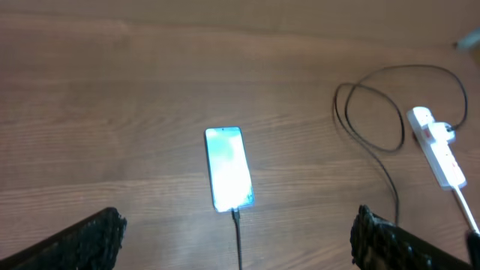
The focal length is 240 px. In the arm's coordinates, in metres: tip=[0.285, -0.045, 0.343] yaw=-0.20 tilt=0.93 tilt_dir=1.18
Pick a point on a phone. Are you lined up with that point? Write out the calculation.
Phone: at (230, 179)
Spot straight below the gripper: (186, 245)
Offset right in the image ≈ 0.069 m
Offset up in the image ≈ 0.114 m
Image right, in the arm's axes = (cos(yaw), sin(yaw)) = (cos(-0.20), sin(-0.20)) = (0.980, -0.199)
Image up, in the arm's axes = (-sin(yaw), cos(yaw)) = (0.199, 0.980)
Move = offset right * image right + offset up * image up = 0.069 * (0.980, -0.199) + 0.114 * (0.199, 0.980) = (0.090, 0.098) m
Target = tip + move = (0.285, -0.045) + (0.090, 0.098) = (0.375, 0.053) m
Distance to move = sqrt(0.090^2 + 0.098^2) = 0.133 m
Lined up (within 0.02 m)? 0.133 >= 0.02, so no
